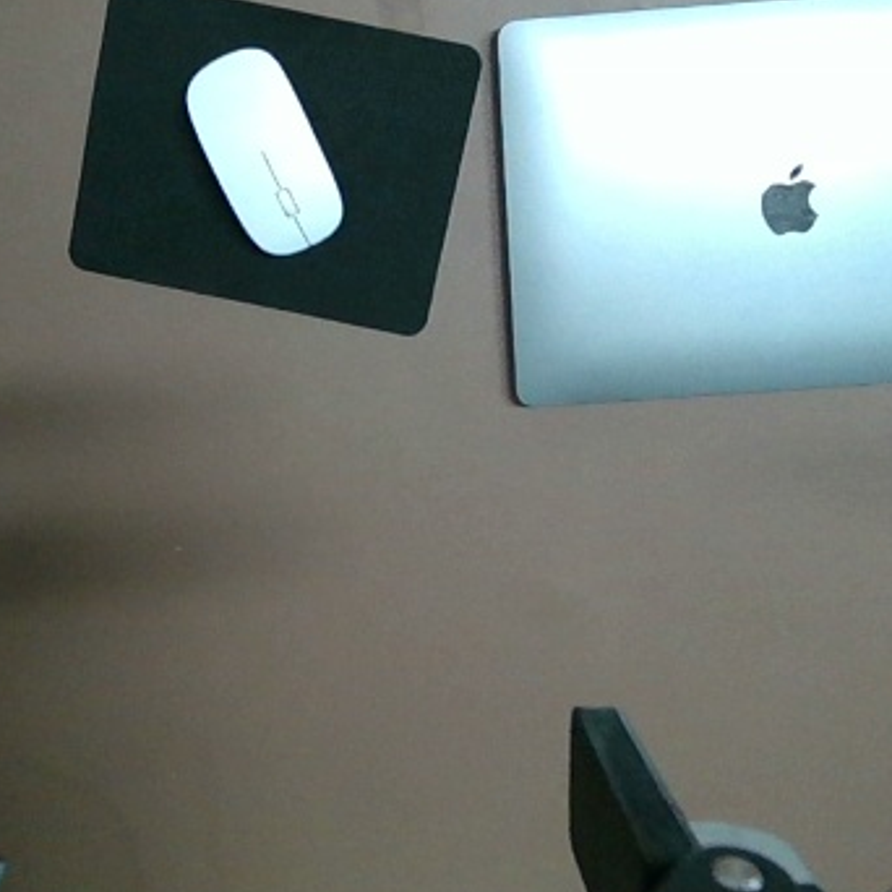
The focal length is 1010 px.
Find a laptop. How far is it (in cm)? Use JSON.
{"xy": [799, 191], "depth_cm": 54.4}
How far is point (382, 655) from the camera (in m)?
0.602
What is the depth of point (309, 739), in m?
0.611
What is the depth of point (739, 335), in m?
0.558
